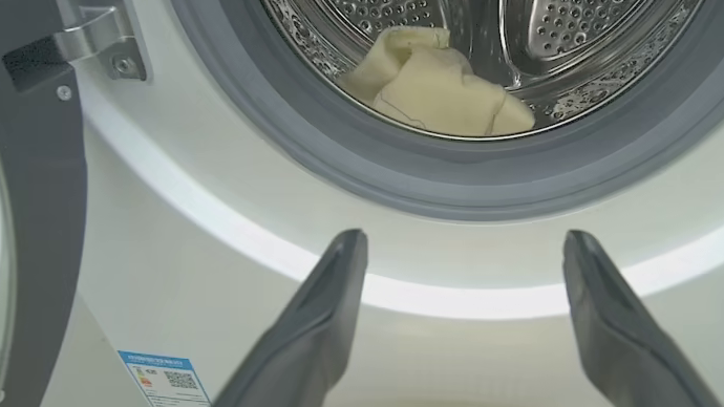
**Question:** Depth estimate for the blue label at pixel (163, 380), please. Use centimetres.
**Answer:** 50.3

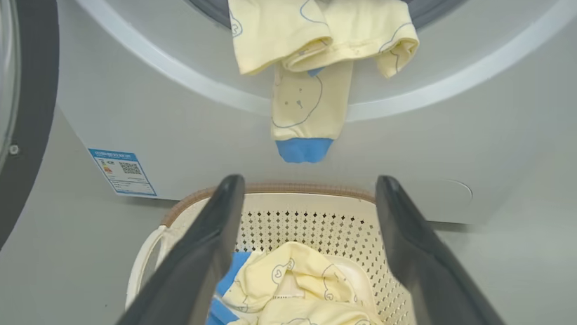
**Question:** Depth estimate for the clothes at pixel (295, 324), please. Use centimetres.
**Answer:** 41.4

